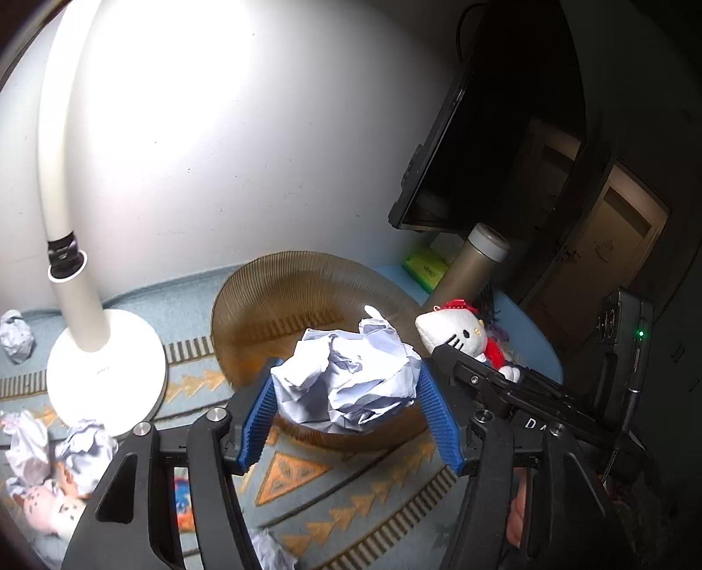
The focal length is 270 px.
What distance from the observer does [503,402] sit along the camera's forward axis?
113 mm

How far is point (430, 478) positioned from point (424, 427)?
0.094 metres

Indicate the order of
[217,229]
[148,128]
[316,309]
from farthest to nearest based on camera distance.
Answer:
[316,309]
[217,229]
[148,128]

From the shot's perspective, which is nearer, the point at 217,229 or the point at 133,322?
the point at 133,322

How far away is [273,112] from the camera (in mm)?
235

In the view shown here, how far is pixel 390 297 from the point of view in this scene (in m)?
0.370

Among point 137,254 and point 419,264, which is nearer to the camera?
point 137,254

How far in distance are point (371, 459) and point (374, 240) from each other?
1.214 ft

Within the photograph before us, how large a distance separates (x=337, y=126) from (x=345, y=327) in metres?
0.273

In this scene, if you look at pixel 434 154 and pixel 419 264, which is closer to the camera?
pixel 434 154

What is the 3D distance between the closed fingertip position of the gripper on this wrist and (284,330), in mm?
224

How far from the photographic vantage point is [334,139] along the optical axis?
0.989 ft

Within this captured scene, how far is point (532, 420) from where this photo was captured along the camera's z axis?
0.337 ft

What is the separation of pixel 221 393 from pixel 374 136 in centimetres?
37.4

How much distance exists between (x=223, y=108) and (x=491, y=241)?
0.385 meters

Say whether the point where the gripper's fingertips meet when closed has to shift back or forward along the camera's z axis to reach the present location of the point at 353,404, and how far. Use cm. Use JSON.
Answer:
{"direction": "back", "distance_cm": 4.8}

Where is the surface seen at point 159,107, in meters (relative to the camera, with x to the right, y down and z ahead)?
(-0.175, -0.172, 0.158)

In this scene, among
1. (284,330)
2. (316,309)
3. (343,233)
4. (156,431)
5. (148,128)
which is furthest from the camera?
(343,233)

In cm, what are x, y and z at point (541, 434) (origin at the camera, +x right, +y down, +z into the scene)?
(6.3, 4.6, 6.2)

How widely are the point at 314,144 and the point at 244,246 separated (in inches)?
6.29

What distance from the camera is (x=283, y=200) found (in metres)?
0.325

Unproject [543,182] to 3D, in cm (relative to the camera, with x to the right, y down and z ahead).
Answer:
(36.9, -20.8, 37.7)

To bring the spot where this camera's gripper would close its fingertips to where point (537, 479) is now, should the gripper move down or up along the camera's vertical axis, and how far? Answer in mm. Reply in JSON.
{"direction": "down", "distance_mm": 19}

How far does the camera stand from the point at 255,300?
309 millimetres

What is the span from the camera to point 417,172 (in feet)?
0.922

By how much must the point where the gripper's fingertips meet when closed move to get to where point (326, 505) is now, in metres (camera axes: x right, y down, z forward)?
(-0.020, 0.165, 0.065)

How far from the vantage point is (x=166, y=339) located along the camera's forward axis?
10.22 inches
